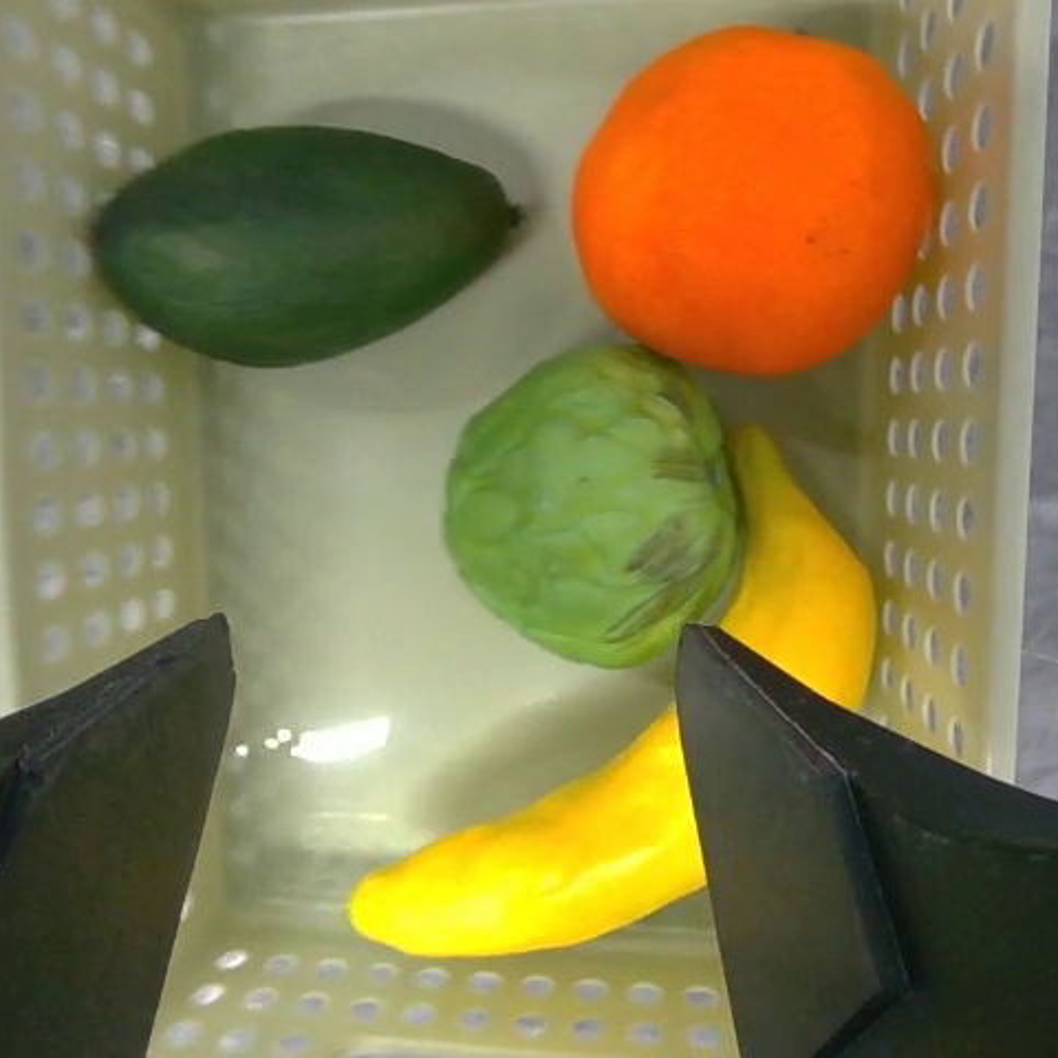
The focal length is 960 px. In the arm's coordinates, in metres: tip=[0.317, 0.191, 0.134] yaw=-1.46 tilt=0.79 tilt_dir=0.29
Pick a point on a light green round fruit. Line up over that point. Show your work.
Light green round fruit: pixel (591, 501)
Going straight down, the gripper lands at: (513, 587)
Offset right in the picture ≈ 0.017 m
Offset up in the picture ≈ 0.018 m
Picture right, in the arm's axes = (cos(yaw), sin(yaw)) = (cos(-1.46), sin(-1.46)) = (0.111, -0.994)
Picture up, in the arm's axes = (-sin(yaw), cos(yaw)) = (0.994, 0.111)
Move = offset right * picture right + offset up * picture up = 0.017 * (0.111, -0.994) + 0.018 * (0.994, 0.111) = (0.020, -0.015) m
New position = tip + move = (0.317, 0.191) + (0.020, -0.015) = (0.337, 0.176) m
Length of the move = sqrt(0.020^2 + (-0.015)^2) = 0.025 m
Lined up already (within 0.02 m)? 0.025 >= 0.02, so no
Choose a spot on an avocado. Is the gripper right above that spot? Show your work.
Avocado: pixel (300, 239)
Going straight down, the gripper lands at: (513, 587)
Offset right in the picture ≈ -0.049 m
Offset up in the picture ≈ 0.076 m
Picture right, in the arm's axes = (cos(yaw), sin(yaw)) = (cos(-1.46), sin(-1.46)) = (0.111, -0.994)
Picture up, in the arm's axes = (-sin(yaw), cos(yaw)) = (0.994, 0.111)
Move = offset right * picture right + offset up * picture up = -0.049 * (0.111, -0.994) + 0.076 * (0.994, 0.111) = (0.070, 0.057) m
New position = tip + move = (0.317, 0.191) + (0.070, 0.057) = (0.387, 0.248) m
Length of the move = sqrt(0.070^2 + 0.057^2) = 0.090 m
Lined up (within 0.02 m)? 0.090 >= 0.02, so no
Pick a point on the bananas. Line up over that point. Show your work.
Bananas: pixel (642, 818)
Going straight down, the gripper lands at: (513, 587)
Offset right in the picture ≈ 0.029 m
Offset up in the picture ≈ -0.050 m
Picture right, in the arm's axes = (cos(yaw), sin(yaw)) = (cos(-1.46), sin(-1.46)) = (0.111, -0.994)
Picture up, in the arm's axes = (-sin(yaw), cos(yaw)) = (0.994, 0.111)
Move = offset right * picture right + offset up * picture up = 0.029 * (0.111, -0.994) + (-0.050) * (0.994, 0.111) = (-0.046, -0.034) m
New position = tip + move = (0.317, 0.191) + (-0.046, -0.034) = (0.271, 0.157) m
Length of the move = sqrt((-0.046)^2 + (-0.034)^2) = 0.057 m
Lined up already (within 0.02 m)? 0.057 >= 0.02, so no
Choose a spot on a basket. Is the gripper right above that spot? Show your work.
Basket: pixel (67, 439)
Going straight down, the gripper lands at: (513, 587)
Offset right in the picture ≈ -0.106 m
Offset up in the picture ≈ 0.031 m
Picture right, in the arm's axes = (cos(yaw), sin(yaw)) = (cos(-1.46), sin(-1.46)) = (0.111, -0.994)
Picture up, in the arm's axes = (-sin(yaw), cos(yaw)) = (0.994, 0.111)
Move = offset right * picture right + offset up * picture up = -0.106 * (0.111, -0.994) + 0.031 * (0.994, 0.111) = (0.019, 0.109) m
New position = tip + move = (0.317, 0.191) + (0.019, 0.109) = (0.336, 0.300) m
Length of the move = sqrt(0.019^2 + 0.109^2) = 0.111 m
Lined up (within 0.02 m)? 0.111 >= 0.02, so no
